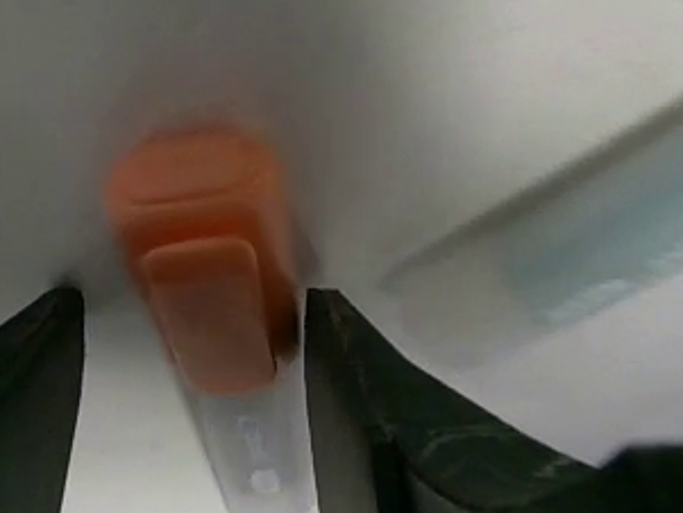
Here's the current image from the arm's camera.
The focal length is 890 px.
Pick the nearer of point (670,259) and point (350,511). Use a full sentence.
Of point (670,259) and point (350,511), the one in front from the camera's view is point (350,511).
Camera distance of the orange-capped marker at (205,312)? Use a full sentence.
The orange-capped marker at (205,312) has a depth from the camera of 12.5cm.
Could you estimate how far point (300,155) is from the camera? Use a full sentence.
The distance between the camera and point (300,155) comes out to 12.5cm.
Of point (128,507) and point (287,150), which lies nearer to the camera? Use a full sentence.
Depth-wise, of point (128,507) and point (287,150), the nearer is point (287,150).
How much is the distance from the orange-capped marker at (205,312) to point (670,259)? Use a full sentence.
The Euclidean distance from the orange-capped marker at (205,312) to point (670,259) measures 7.1cm.
